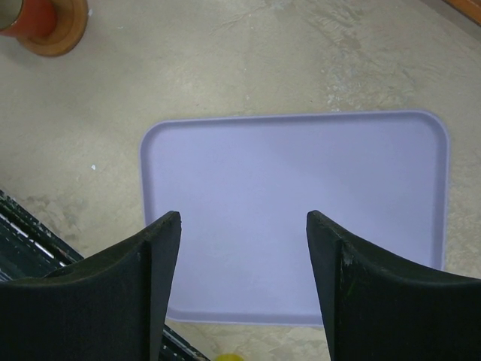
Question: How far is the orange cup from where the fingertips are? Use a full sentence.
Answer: The gap between the jaw tips and the orange cup is about 29.2 centimeters.

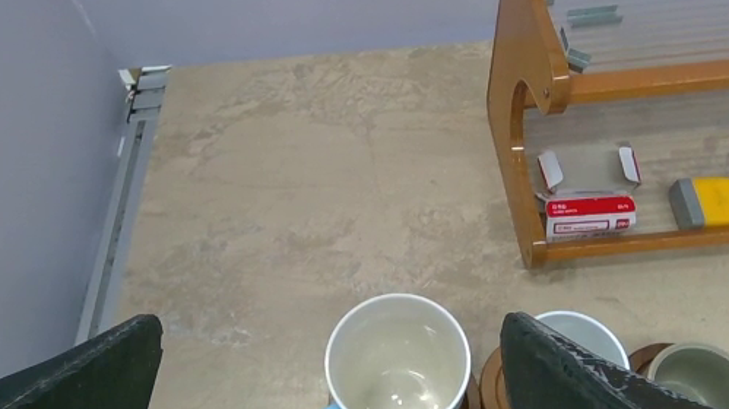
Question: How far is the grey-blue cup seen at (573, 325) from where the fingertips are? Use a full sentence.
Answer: The gap between the jaw tips and the grey-blue cup seen at (573, 325) is about 24.4 centimeters.

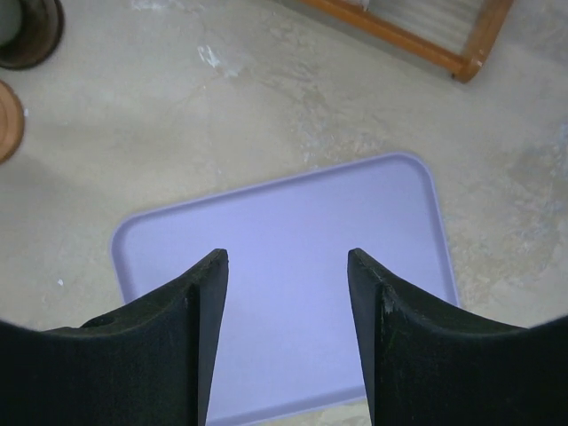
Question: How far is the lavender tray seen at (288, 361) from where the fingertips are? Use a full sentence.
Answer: The gap between the jaw tips and the lavender tray is about 22.7 centimeters.

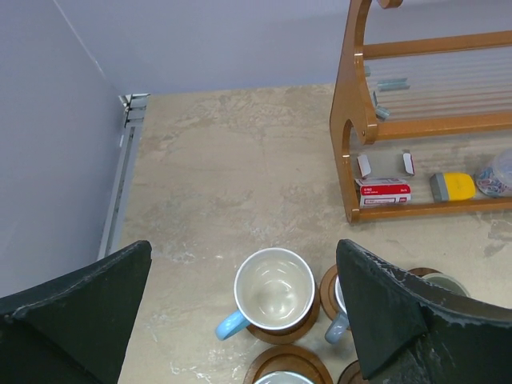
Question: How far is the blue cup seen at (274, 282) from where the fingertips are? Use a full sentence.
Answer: The gap between the jaw tips and the blue cup seen at (274, 282) is about 28.3 centimeters.

